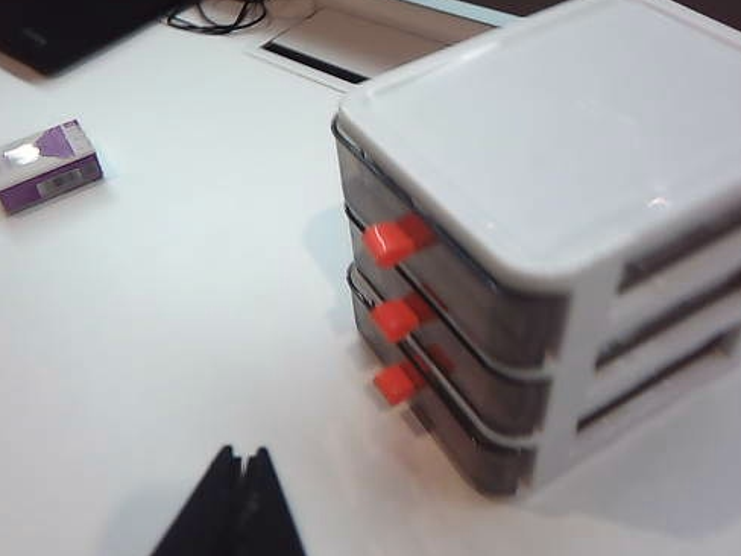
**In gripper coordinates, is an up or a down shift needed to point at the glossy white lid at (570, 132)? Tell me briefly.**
The gripper should go down.

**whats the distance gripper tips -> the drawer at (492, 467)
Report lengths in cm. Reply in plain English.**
Straight-line range from the fingertips to the drawer at (492, 467): 24 cm.

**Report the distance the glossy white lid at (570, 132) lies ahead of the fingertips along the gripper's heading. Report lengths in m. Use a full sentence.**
The along-axis distance from the fingertips to the glossy white lid at (570, 132) works out to 0.19 m.

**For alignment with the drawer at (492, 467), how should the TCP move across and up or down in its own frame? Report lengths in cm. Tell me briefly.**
Shift 9 cm right and 18 cm down.

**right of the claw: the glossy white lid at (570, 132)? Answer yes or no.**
yes

